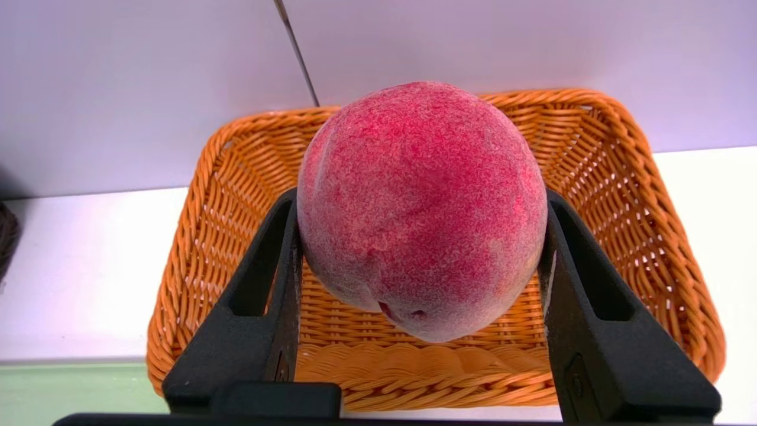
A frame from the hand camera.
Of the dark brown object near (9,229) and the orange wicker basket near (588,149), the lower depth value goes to the orange wicker basket.
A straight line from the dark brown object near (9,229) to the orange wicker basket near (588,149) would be 51.0 cm long.
